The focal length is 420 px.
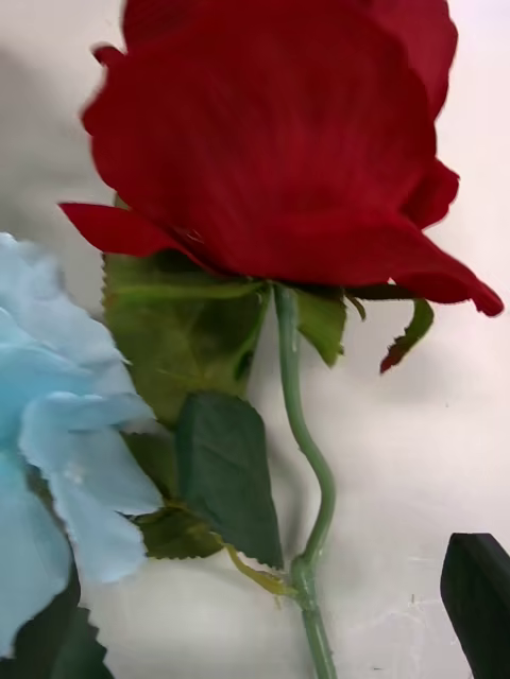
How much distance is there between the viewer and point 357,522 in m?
0.124

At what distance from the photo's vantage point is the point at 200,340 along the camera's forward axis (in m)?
0.108

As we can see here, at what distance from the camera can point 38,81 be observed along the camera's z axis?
0.399 ft

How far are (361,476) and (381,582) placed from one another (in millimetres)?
32

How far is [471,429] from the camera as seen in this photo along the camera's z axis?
13.2 centimetres

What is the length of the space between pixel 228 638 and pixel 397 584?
0.052 metres

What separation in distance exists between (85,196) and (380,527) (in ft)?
0.431

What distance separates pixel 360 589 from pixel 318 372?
6.5 cm

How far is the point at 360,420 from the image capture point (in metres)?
0.127

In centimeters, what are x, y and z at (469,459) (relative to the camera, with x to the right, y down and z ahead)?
(6.9, 3.8, 13.1)

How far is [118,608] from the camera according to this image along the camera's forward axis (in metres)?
0.112

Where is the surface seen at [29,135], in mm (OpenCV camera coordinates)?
(-64, -60, 120)

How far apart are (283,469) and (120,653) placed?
6.5 centimetres

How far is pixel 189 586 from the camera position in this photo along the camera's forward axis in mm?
115

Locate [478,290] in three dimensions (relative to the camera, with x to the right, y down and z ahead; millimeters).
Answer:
(44, -10, 80)

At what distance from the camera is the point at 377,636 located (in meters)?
0.122

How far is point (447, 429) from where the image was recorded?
0.428 ft
